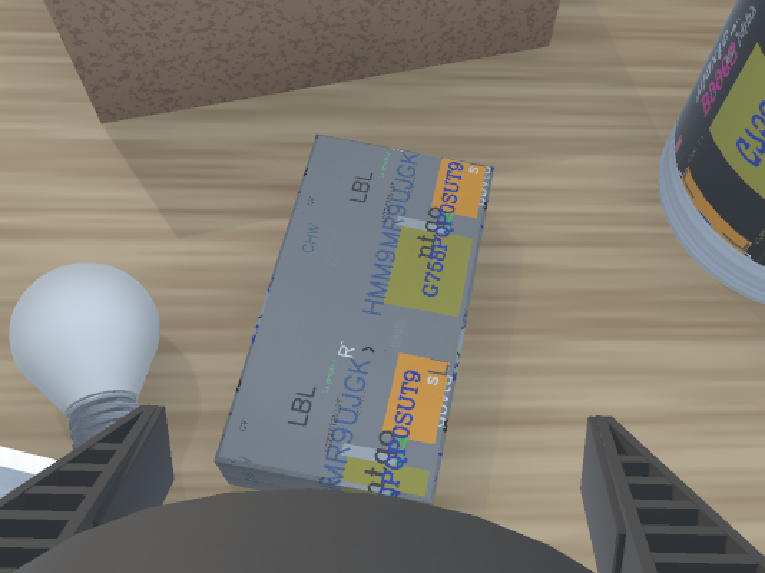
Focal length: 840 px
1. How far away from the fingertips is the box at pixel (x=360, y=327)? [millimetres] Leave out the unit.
50
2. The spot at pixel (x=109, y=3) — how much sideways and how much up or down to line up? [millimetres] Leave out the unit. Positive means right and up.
[-66, 57]
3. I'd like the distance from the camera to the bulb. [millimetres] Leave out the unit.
167
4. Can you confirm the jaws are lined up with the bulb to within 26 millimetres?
no
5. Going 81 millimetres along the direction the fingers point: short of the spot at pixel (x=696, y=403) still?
no
